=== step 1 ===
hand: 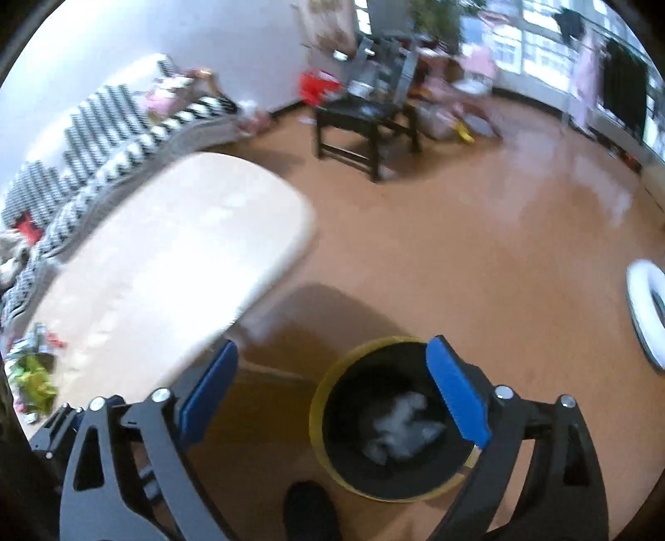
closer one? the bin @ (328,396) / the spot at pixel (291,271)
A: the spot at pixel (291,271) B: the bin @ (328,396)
A
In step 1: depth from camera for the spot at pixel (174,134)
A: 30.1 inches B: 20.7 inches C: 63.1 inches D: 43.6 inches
A
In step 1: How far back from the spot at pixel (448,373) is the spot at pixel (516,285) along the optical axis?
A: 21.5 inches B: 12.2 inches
A
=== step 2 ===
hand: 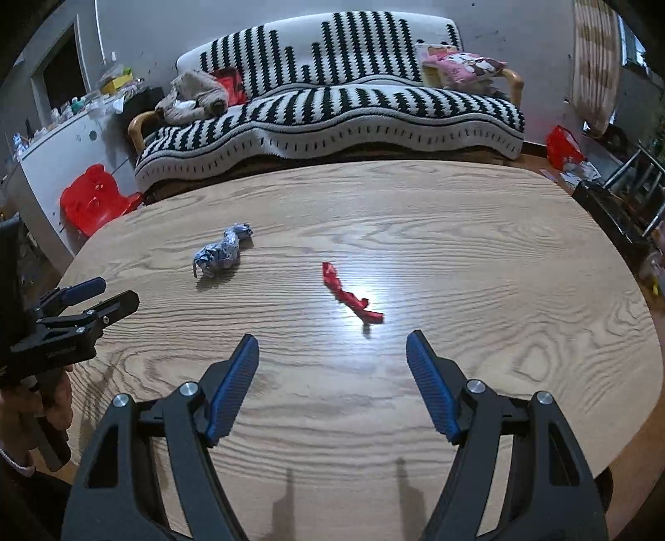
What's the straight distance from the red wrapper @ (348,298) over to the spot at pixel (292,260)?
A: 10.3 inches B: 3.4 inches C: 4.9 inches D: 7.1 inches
B
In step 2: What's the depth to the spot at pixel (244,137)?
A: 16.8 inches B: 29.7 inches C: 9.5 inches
B
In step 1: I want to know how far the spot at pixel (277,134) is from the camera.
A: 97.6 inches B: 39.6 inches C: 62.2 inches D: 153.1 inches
C
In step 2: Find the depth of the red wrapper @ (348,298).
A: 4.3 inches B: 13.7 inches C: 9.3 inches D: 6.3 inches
C
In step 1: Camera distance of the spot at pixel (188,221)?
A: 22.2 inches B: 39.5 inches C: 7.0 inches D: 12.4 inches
D
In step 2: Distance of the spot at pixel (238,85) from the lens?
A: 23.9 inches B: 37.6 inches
B
